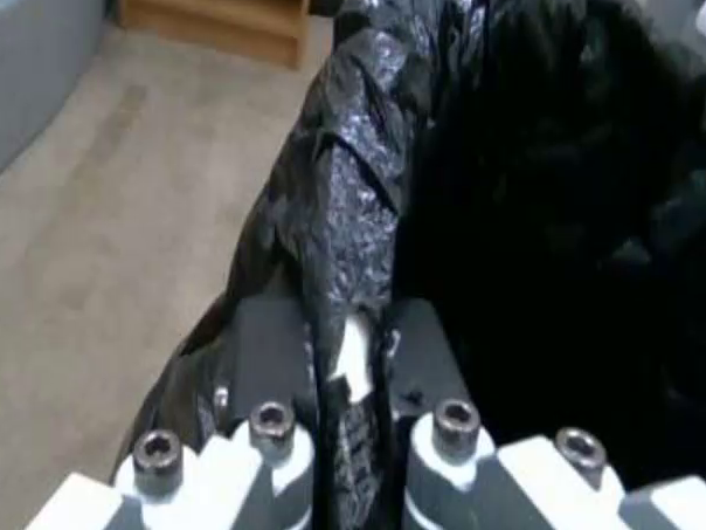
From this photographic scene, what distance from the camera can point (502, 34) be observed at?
0.541ft

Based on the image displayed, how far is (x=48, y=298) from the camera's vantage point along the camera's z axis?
0.648m

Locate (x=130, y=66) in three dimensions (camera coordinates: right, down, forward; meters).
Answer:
(-0.439, -0.295, 1.085)

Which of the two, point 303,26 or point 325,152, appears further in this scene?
point 303,26

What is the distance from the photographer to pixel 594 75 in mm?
180

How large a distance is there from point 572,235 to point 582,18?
59 millimetres

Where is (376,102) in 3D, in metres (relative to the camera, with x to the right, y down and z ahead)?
(0.005, -0.028, 0.133)

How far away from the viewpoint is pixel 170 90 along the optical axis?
3.478ft

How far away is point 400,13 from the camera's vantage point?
0.149 m

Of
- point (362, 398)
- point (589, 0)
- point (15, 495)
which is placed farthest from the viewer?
point (15, 495)

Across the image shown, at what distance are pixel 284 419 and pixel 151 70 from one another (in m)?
1.118

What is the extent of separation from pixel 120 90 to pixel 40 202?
0.312 meters

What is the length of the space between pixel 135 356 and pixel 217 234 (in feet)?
0.732

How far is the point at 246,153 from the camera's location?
3.216ft

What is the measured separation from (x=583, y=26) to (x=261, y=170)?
81.3cm

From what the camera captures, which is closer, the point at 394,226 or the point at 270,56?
the point at 394,226

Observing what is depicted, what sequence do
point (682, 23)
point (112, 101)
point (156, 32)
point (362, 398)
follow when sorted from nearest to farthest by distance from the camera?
point (362, 398) < point (112, 101) < point (156, 32) < point (682, 23)

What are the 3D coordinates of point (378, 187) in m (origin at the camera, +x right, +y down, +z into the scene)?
(0.005, -0.012, 0.123)

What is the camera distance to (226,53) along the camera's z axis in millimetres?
1229

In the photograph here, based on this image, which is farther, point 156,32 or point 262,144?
point 156,32

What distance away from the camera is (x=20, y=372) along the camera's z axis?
1.866 ft

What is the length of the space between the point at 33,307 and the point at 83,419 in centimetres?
15.2

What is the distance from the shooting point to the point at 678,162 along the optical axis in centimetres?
20.2
